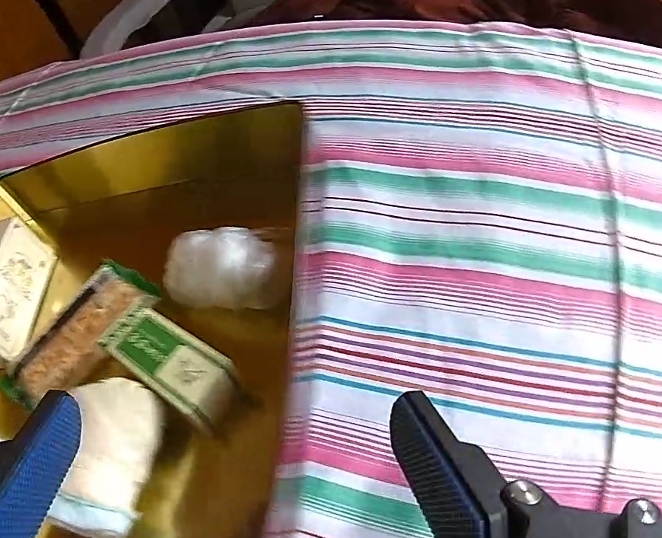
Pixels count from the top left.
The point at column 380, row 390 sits 8.4 inches from the camera.
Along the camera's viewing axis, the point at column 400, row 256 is 10.0 inches out.
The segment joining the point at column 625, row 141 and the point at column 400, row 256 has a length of 7.4 inches.
